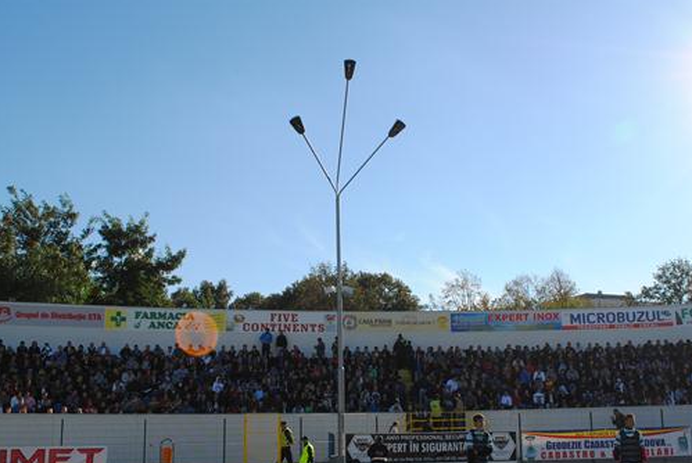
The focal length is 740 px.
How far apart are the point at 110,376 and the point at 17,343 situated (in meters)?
5.13

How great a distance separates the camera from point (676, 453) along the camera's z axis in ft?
89.5

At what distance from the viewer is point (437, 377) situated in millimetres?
35413

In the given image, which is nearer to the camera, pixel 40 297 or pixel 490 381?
pixel 490 381

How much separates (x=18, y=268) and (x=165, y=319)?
16.8 meters

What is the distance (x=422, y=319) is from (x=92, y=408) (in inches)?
677

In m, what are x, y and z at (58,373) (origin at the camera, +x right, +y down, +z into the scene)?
(-12.29, 6.10, 31.55)

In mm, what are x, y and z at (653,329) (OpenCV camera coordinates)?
(16802, 5344, 39707)

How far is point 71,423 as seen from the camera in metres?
28.2

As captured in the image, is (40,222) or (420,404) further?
(40,222)

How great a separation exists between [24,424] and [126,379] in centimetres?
534

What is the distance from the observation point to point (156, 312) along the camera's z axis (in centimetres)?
3636

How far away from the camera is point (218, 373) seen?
33.6 meters

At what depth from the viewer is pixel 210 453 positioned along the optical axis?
29402 mm

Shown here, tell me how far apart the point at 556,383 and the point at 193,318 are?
59.5 ft

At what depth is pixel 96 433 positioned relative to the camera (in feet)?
93.4

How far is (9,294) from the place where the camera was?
4691 cm

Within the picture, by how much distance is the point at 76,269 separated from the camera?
2078 inches

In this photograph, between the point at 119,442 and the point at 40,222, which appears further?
the point at 40,222

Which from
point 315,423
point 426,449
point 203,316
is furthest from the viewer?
point 203,316

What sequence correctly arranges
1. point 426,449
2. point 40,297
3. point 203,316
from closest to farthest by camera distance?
point 426,449 < point 203,316 < point 40,297

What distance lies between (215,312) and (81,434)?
33.6 ft

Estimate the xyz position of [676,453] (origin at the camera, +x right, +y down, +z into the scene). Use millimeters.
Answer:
(12460, 8405, 27285)
